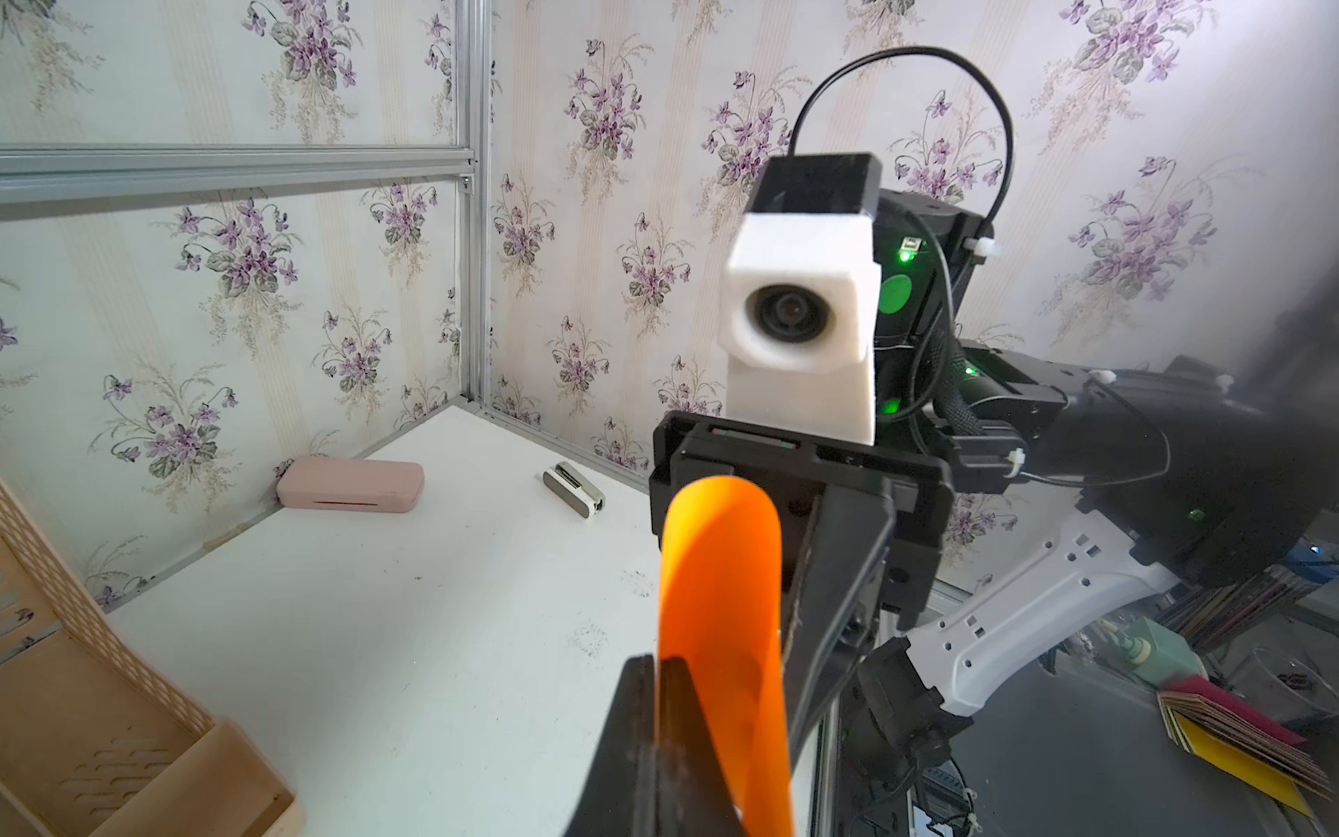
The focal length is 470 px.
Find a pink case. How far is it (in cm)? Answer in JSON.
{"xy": [351, 485], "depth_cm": 62.9}
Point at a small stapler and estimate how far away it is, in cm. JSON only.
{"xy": [573, 488], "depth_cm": 71.6}
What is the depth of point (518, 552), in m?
0.630
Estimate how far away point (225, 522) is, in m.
0.580
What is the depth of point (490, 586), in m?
0.581
